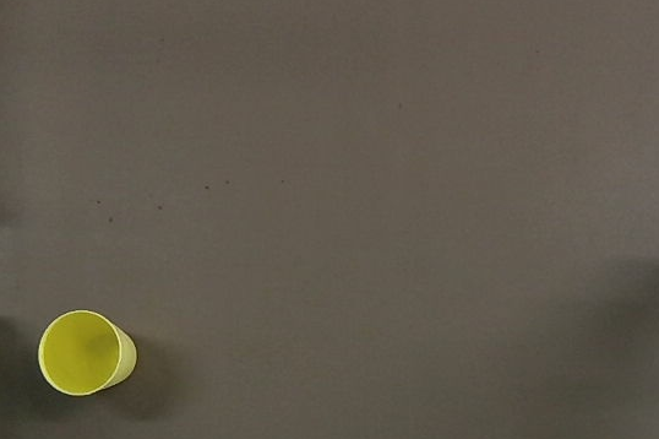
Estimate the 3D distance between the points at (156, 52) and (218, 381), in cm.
35.3
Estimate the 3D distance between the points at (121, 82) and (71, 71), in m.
0.053
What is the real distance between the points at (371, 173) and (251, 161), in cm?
12.6
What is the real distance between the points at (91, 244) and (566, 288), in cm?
48.8
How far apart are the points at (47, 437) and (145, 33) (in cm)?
42.9
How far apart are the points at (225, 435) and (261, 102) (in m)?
0.347
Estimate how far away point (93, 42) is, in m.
0.877
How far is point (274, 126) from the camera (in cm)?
87.4
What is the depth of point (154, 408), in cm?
84.4
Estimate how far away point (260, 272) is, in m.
0.855
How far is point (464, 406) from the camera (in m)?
0.843
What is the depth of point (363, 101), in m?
0.876
